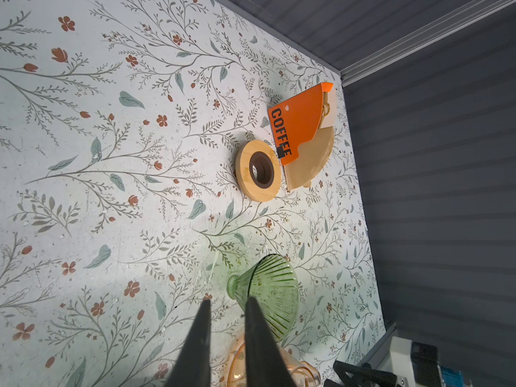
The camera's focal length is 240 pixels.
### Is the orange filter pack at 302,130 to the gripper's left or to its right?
right

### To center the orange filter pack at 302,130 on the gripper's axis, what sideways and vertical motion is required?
right: 0.141 m; down: 0.033 m

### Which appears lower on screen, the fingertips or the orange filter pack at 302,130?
the fingertips

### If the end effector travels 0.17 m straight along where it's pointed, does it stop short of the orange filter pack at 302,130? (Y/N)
Y

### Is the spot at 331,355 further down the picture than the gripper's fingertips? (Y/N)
Y

